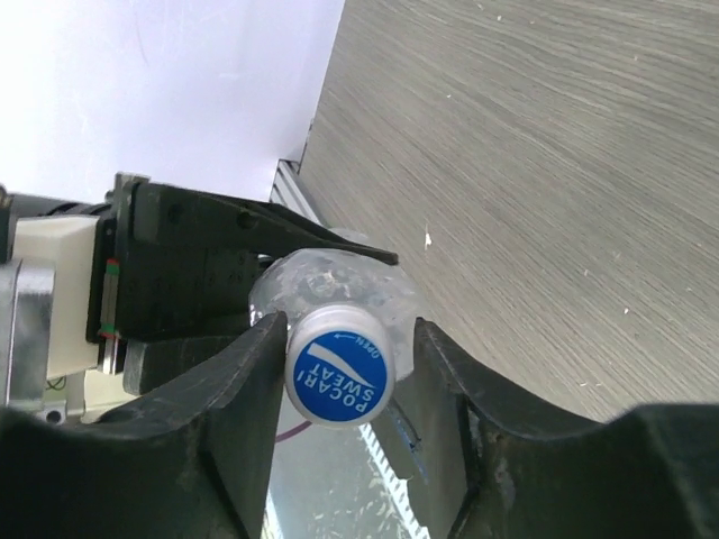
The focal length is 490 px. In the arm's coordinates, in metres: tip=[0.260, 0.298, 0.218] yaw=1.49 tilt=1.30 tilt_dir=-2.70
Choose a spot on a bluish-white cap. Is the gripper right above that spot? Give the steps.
Bluish-white cap: pixel (340, 370)
Spot straight below the gripper: (696, 324)
Error right in the picture ≈ 0.011 m (measured parallel to the ground, though from here the point appears left of the landing spot)
Error up in the picture ≈ -0.012 m
Picture right, in the arm's axes = (cos(yaw), sin(yaw)) = (cos(1.49), sin(1.49)) = (0.081, 0.997)
Picture up, in the arm's axes = (-sin(yaw), cos(yaw)) = (-0.997, 0.081)
Move = error right × picture right + error up × picture up = 0.011 × (0.081, 0.997) + (-0.012) × (-0.997, 0.081) = (0.013, 0.010) m
Goal = tip + move = (0.260, 0.298) + (0.013, 0.010) = (0.273, 0.308) m
Length of the move = √(0.013² + 0.010²) = 0.016 m
Lined up (within 0.02 m)? 0.016 < 0.02, so yes
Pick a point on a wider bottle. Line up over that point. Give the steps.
Wider bottle: pixel (357, 328)
Spot straight below the gripper: (696, 324)
Error right in the picture ≈ 0.015 m (measured parallel to the ground, though from here the point appears left of the landing spot)
Error up in the picture ≈ 0.000 m
Picture right, in the arm's axes = (cos(yaw), sin(yaw)) = (cos(1.49), sin(1.49)) = (0.081, 0.997)
Picture up, in the arm's axes = (-sin(yaw), cos(yaw)) = (-0.997, 0.081)
Move = error right × picture right + error up × picture up = 0.015 × (0.081, 0.997) + 0.000 × (-0.997, 0.081) = (0.001, 0.015) m
Goal = tip + move = (0.260, 0.298) + (0.001, 0.015) = (0.261, 0.313) m
Length of the move = √(0.001² + 0.015²) = 0.015 m
Lined up already (within 0.02 m)? 0.015 < 0.02, so yes
